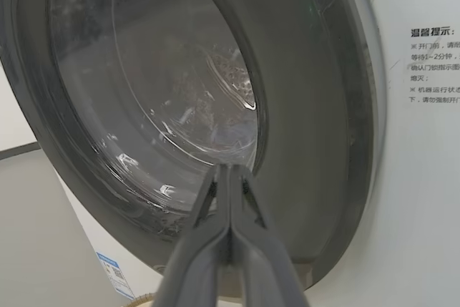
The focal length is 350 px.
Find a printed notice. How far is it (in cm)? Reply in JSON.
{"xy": [439, 59], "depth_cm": 18.8}
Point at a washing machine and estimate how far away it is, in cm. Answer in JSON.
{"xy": [249, 6], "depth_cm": 19.5}
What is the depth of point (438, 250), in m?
0.238
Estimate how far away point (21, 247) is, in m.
0.882
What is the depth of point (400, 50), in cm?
19.7
